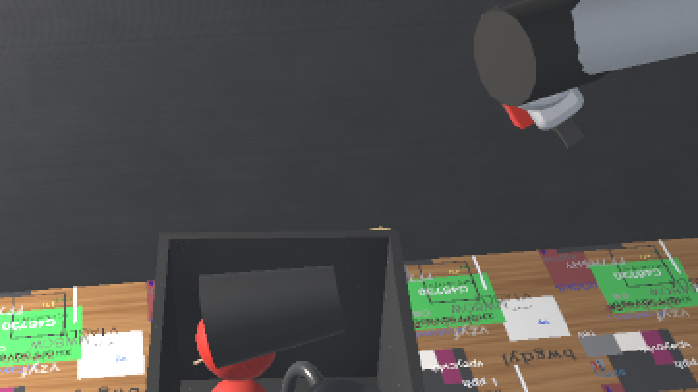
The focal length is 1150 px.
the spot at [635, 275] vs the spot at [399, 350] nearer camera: spot at [399, 350]
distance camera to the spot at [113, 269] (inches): 53.3
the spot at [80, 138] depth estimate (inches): 48.8
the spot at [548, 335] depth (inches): 44.0
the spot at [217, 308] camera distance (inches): 33.9
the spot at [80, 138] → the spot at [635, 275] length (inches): 23.8
